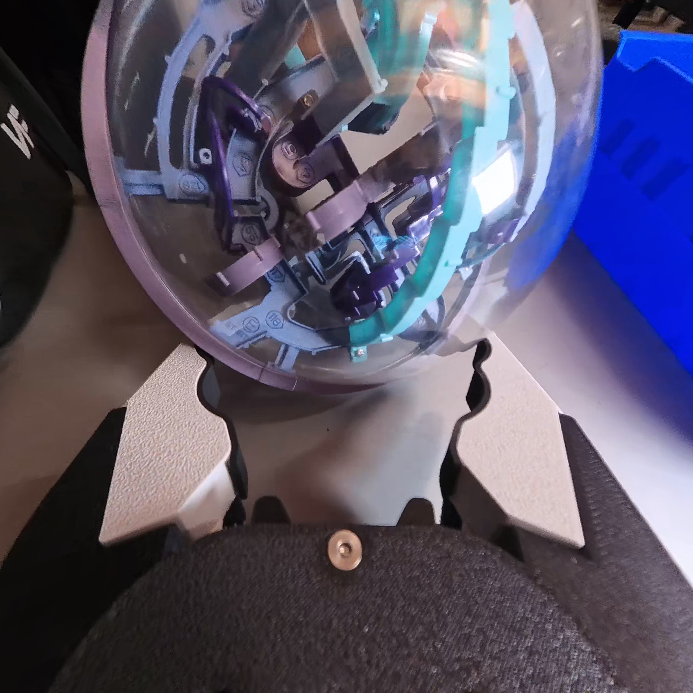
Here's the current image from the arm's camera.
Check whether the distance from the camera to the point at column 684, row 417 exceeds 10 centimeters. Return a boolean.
true
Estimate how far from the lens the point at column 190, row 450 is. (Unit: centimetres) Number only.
7.0
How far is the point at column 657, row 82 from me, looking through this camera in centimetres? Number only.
18.0
